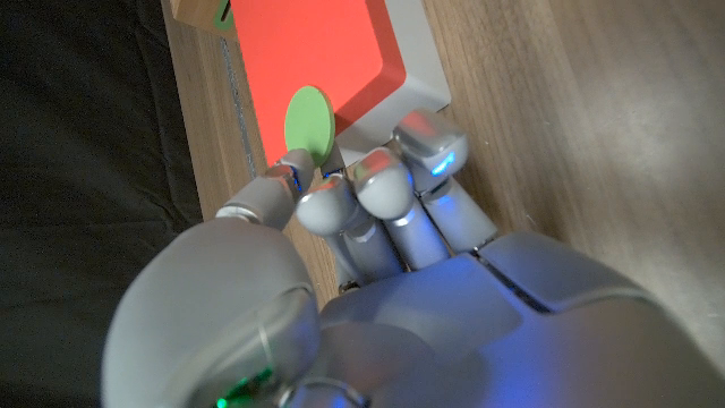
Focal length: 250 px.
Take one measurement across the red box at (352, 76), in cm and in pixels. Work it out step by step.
True span ≈ 15.3 cm
Edges: (248, 82), (442, 71)
Apparent span = √((442 − 248)² + (82 − 71)²) = 194 px
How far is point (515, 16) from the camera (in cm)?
15.6
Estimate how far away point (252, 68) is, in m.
0.21
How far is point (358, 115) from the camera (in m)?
0.16
